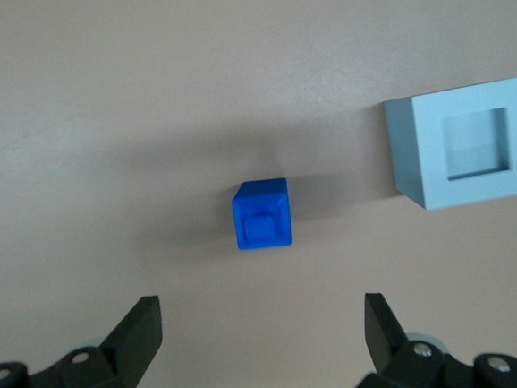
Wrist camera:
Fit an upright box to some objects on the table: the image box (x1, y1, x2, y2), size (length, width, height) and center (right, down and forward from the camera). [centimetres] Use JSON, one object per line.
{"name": "blue cube", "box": [232, 178, 292, 250], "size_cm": [4.8, 4.4, 7.9], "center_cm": [0.6, 1.3, 31.3]}

